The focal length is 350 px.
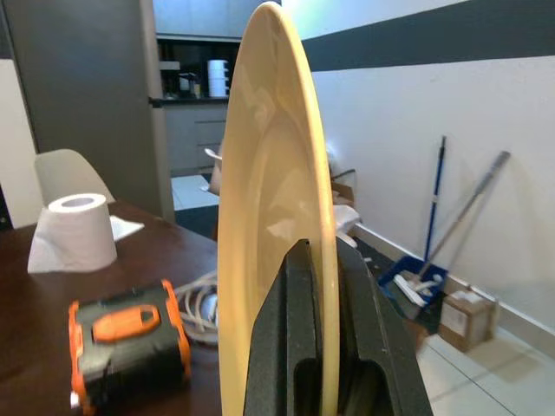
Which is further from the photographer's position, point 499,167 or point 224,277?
point 499,167

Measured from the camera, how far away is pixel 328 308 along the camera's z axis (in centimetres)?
6.9

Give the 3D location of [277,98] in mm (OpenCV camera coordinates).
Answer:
(0, -42, 140)

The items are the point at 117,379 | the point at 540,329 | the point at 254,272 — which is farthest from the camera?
the point at 540,329

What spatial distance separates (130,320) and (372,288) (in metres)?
0.279

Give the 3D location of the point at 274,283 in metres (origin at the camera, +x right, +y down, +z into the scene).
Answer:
(-0.001, 0.019, 0.084)

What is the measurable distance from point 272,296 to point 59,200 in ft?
1.737

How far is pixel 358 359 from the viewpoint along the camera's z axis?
63 millimetres

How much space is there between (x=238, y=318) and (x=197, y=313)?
8.50 inches

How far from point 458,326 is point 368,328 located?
1.451 meters

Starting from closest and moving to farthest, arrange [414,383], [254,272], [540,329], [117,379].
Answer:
1. [414,383]
2. [254,272]
3. [117,379]
4. [540,329]

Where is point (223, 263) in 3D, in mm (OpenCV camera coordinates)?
(-32, 36, 209)

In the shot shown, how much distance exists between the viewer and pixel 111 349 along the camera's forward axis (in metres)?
0.283

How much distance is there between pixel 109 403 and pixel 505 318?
5.029 ft

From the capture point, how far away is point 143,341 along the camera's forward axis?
29.3cm

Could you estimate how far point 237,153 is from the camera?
0.620 ft

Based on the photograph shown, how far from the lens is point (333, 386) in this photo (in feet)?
0.215

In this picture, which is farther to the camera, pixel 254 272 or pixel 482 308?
pixel 482 308

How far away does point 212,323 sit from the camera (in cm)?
37.7

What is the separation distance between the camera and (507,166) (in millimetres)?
1273

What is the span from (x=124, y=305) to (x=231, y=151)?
0.686 ft

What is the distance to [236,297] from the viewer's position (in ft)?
0.660

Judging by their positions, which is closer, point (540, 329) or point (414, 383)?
point (414, 383)
